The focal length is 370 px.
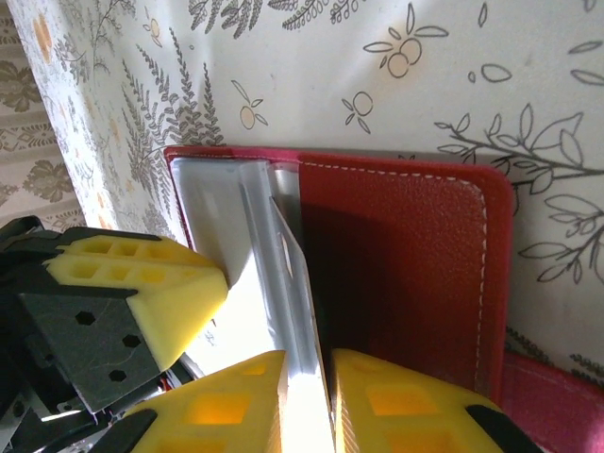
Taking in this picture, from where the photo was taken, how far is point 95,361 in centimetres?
13.3

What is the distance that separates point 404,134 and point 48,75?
17.81 inches

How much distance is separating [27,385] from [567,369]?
17.2cm

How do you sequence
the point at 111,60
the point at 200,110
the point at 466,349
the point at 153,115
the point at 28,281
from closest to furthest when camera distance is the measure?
the point at 466,349
the point at 28,281
the point at 200,110
the point at 153,115
the point at 111,60

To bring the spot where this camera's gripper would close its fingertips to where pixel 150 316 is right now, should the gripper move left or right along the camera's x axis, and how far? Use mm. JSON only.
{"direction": "left", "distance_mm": 56}

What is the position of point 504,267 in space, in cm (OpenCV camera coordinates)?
(3.7, 0.8, 6.7)

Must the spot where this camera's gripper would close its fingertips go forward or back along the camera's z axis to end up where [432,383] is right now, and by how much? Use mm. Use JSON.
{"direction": "back", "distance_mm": 23}

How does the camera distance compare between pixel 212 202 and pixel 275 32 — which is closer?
pixel 275 32

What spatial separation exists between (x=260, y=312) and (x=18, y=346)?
8.7 centimetres

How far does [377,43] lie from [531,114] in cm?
3.5

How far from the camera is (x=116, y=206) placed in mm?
346

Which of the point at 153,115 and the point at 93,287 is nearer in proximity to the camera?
the point at 93,287

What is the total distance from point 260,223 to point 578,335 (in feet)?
0.295

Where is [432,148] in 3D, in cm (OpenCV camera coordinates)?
(2.7, -1.6, 7.7)

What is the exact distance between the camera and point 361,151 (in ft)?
0.303

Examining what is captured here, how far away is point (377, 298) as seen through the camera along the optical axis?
0.095 metres

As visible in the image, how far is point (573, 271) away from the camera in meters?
0.064

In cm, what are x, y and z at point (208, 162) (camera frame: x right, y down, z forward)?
(-3.7, -2.4, 13.9)

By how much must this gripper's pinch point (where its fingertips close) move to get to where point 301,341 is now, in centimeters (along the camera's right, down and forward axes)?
(-0.2, 0.4, 3.4)

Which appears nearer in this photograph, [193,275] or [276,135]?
[276,135]

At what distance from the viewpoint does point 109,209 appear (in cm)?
37.7

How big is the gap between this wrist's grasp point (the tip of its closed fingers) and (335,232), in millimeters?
35

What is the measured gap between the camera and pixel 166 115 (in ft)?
0.593

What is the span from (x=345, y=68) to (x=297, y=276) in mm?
59

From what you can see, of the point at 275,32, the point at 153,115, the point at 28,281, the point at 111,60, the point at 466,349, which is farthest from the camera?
the point at 111,60

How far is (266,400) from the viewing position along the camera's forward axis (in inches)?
2.58

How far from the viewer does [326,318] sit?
117 mm
